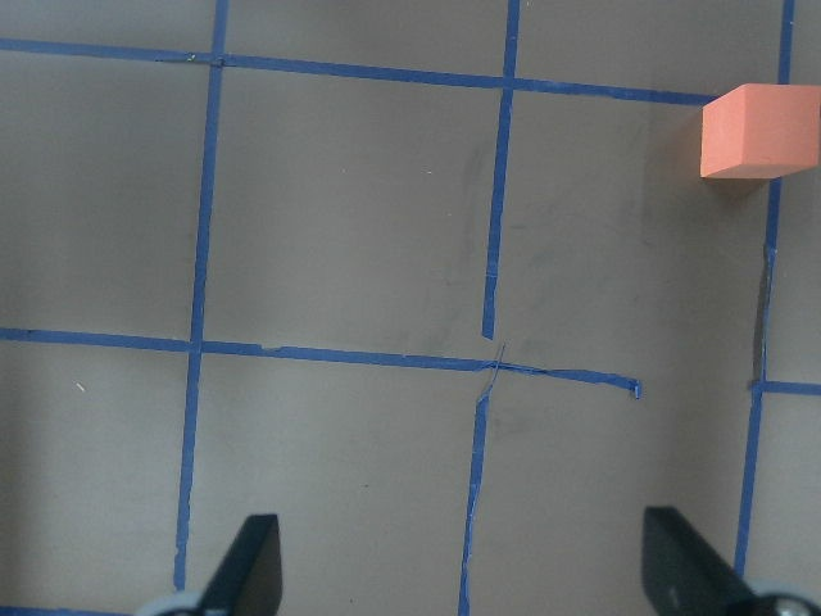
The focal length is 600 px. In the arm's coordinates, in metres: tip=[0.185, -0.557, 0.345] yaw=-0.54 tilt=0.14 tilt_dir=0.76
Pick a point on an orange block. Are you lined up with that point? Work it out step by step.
Orange block: pixel (760, 131)
Going straight down, the gripper lands at: (416, 391)
Offset right in the image ≈ 0.259 m
Offset up in the image ≈ 0.197 m
Image right, in the arm's axes = (cos(yaw), sin(yaw)) = (cos(-0.54), sin(-0.54)) = (0.858, -0.514)
Image up, in the arm's axes = (-sin(yaw), cos(yaw)) = (0.514, 0.858)
Move = offset right · image right + offset up · image up = 0.259 · (0.858, -0.514) + 0.197 · (0.514, 0.858) = (0.323, 0.036) m
New position = tip + move = (0.185, -0.557) + (0.323, 0.036) = (0.508, -0.521) m
Length of the move = √(0.323² + 0.036²) = 0.325 m
Lined up (within 0.02 m)? 0.325 ≥ 0.02, so no
